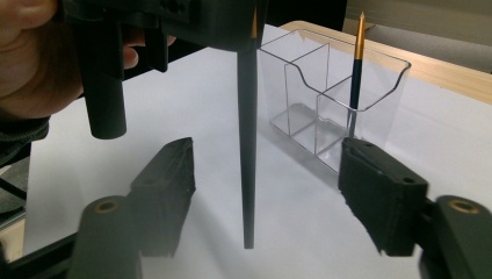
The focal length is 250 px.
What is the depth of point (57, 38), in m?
0.161
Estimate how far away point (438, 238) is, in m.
0.057
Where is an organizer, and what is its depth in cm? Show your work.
Pixel: (306, 59)
Edges: (265, 82), (391, 122)
Size in pixels = √((391 - 265)² + (122 - 82)²) = 132 px
True size ≈ 12.9 cm
Depth = focal length · true size / size in pixels = 250 · 12.9 / 132 = 24.4 cm
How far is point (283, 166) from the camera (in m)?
0.270
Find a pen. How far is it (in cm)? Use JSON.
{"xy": [359, 41], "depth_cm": 21.9}
